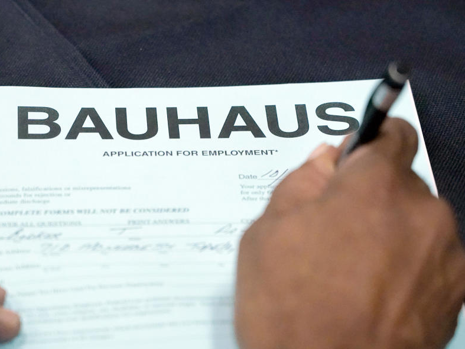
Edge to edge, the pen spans one centimetre.
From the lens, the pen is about forty-four centimetres away.
